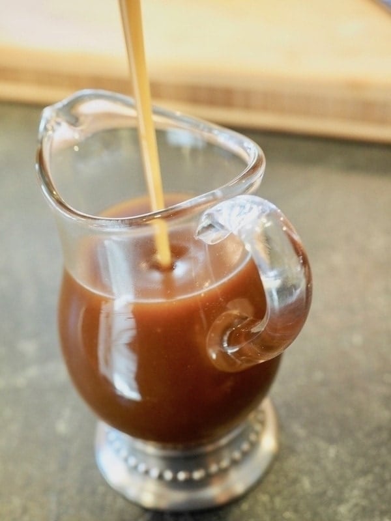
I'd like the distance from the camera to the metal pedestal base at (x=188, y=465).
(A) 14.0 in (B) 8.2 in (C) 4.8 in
A
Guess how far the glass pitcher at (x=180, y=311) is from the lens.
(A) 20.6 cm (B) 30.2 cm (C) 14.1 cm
B
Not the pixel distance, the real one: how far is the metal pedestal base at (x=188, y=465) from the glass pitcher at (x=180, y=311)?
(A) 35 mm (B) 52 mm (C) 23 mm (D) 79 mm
D
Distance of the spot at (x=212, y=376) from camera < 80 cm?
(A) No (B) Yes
B
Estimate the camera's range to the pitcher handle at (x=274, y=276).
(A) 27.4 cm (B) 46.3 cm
A
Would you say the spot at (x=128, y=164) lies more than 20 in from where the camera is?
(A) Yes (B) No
B
